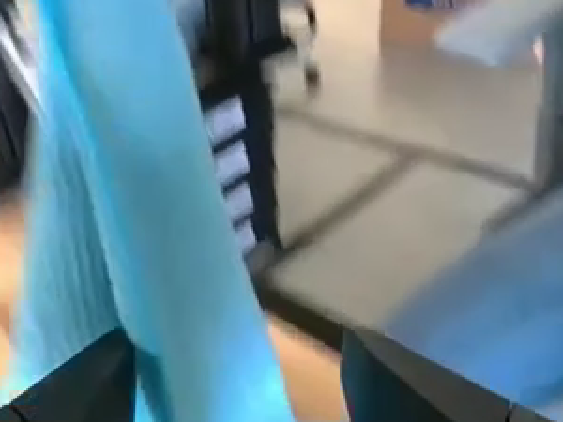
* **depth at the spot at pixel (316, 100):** 2.54 m.
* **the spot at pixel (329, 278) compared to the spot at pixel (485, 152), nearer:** The spot at pixel (329, 278).
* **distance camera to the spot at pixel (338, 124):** 2.32 m.
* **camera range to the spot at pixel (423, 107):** 2.39 m.
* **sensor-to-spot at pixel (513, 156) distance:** 2.06 m.
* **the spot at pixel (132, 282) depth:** 0.10 m.
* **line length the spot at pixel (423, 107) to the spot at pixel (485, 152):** 0.38 m.
